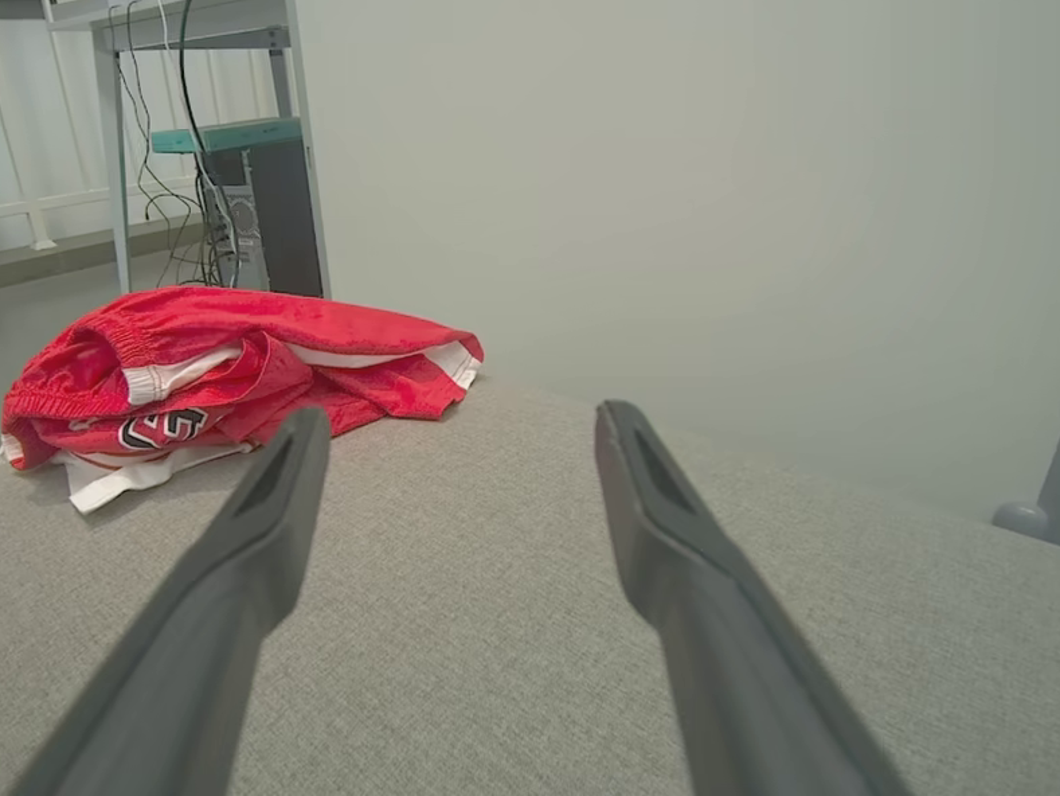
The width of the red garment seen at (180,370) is 9.7 cm.
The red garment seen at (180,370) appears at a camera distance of 37.4 cm.
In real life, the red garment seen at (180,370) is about 31.3 cm long.
